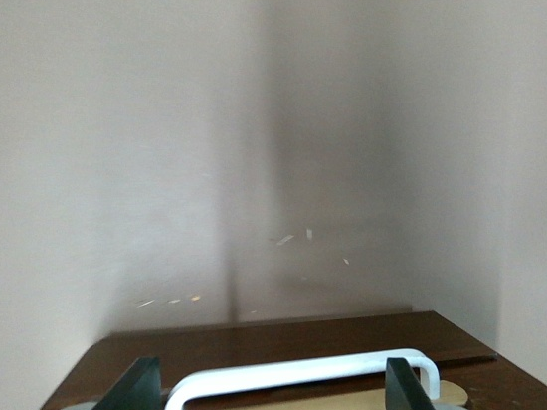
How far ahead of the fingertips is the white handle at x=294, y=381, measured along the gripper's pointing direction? About 0.062 metres.
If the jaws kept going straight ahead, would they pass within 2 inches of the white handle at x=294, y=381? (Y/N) Y.
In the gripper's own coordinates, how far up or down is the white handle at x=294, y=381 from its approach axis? Down by 0.038 metres.
